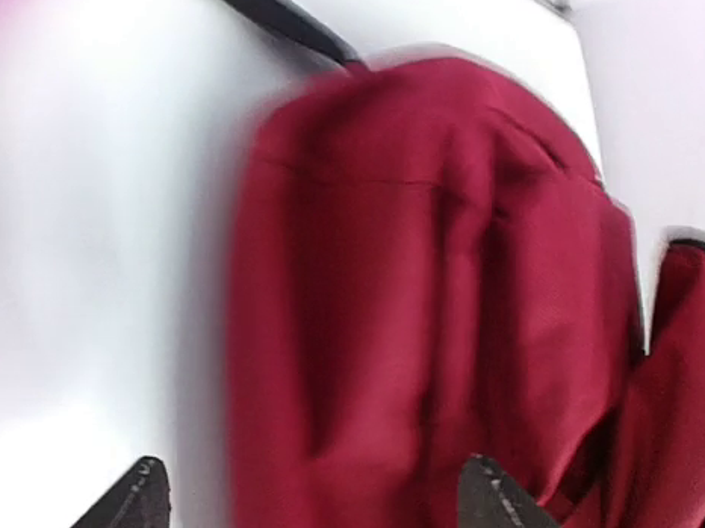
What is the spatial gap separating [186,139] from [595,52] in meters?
0.644

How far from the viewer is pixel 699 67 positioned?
1.738 ft

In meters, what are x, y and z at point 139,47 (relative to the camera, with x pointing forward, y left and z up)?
(0.165, 0.078, 0.078)

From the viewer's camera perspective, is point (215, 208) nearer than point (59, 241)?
No

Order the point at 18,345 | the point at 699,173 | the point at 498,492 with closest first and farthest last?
the point at 498,492, the point at 18,345, the point at 699,173

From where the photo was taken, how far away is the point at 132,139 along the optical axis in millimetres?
165

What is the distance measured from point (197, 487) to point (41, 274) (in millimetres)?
100

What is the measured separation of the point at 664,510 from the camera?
0.528 ft

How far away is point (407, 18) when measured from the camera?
0.942 feet

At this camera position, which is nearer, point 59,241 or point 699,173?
point 59,241

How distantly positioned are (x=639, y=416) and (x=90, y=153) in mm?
236

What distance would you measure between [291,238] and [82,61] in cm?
9.9

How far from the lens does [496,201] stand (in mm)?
177

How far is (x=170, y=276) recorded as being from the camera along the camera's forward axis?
0.579 ft

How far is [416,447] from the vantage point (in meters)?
0.176

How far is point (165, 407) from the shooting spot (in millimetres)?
174

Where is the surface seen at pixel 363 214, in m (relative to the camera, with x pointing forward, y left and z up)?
(0.175, -0.004, 0.017)

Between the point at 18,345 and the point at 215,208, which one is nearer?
the point at 18,345

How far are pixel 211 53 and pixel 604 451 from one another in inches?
9.13

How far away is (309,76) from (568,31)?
1.499ft

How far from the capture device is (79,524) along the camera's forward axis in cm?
6.6

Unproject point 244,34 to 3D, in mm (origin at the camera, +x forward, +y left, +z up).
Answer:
(200, 45, 97)

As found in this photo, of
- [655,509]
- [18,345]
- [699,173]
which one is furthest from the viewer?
[699,173]
